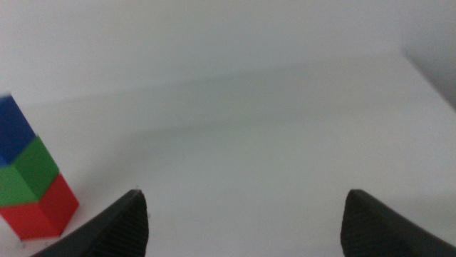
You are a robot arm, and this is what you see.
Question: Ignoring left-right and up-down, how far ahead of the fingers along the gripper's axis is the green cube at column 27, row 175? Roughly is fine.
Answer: That'd be 7 inches.

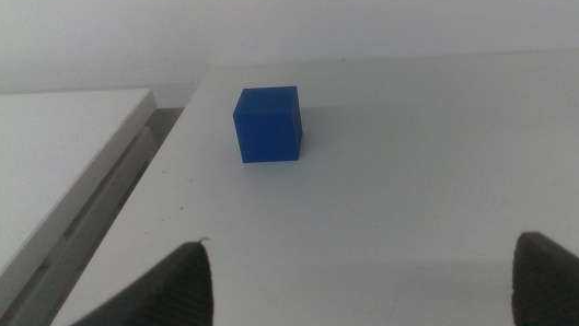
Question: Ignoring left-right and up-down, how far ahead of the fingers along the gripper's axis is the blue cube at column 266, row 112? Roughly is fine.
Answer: That'd be 11 inches.

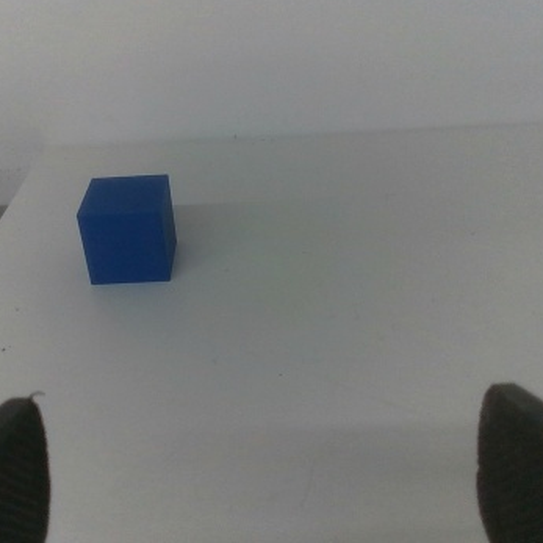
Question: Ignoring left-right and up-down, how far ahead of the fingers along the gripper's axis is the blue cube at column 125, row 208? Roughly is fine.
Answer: That'd be 12 inches.

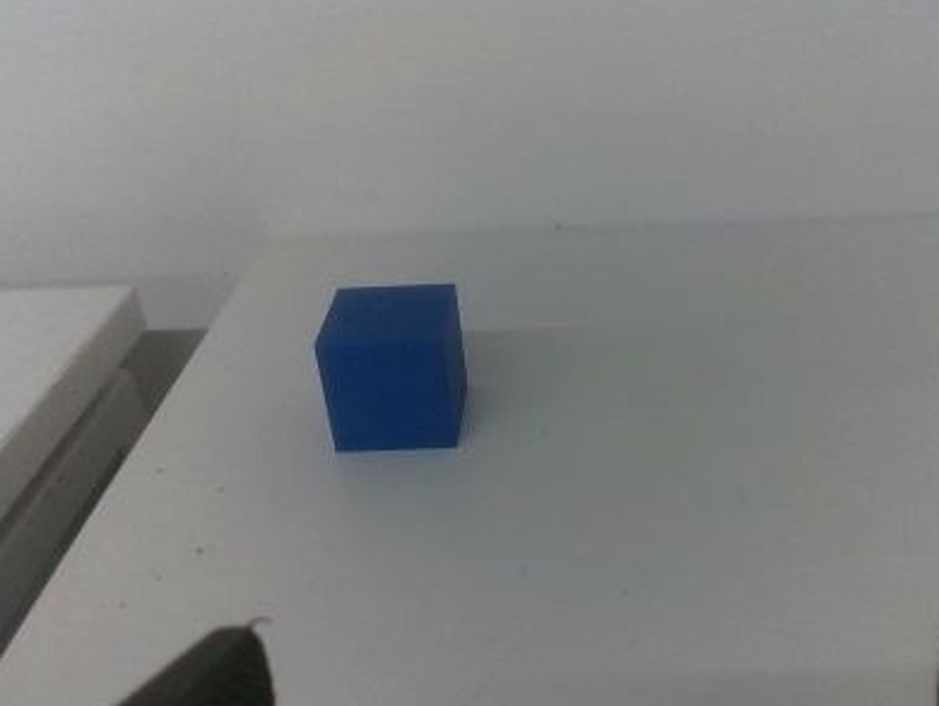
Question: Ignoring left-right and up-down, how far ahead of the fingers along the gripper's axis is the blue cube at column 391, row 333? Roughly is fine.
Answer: That'd be 12 inches.

